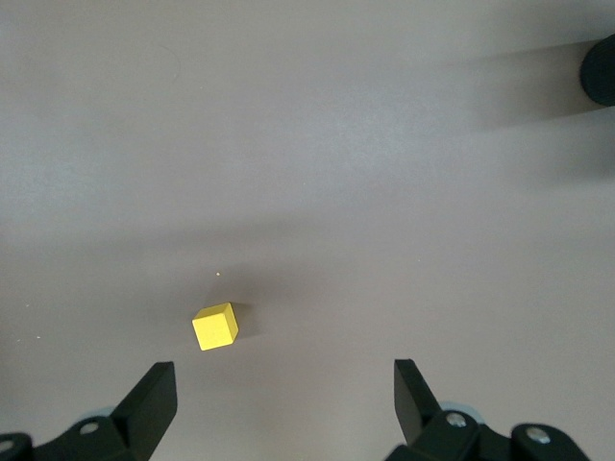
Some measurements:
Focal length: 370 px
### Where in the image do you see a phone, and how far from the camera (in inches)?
no phone in this image

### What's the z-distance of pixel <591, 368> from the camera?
23 inches

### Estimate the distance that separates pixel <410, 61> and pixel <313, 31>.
6 inches

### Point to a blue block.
not in frame

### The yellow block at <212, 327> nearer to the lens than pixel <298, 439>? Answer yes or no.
yes

